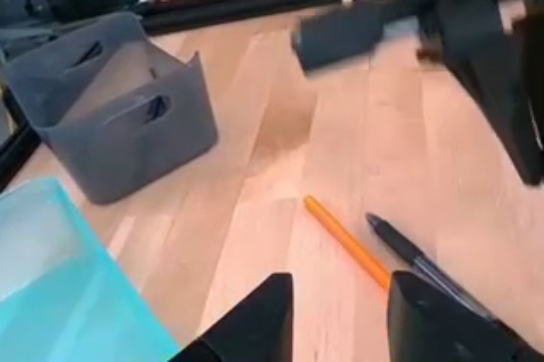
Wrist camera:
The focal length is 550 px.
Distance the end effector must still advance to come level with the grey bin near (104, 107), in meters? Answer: 0.309 meters
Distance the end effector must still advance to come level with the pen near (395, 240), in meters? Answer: 0.213 meters
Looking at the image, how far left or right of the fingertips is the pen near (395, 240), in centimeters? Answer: 5.2 centimeters right
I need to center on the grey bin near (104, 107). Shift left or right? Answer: left
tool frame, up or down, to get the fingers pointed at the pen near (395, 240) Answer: down
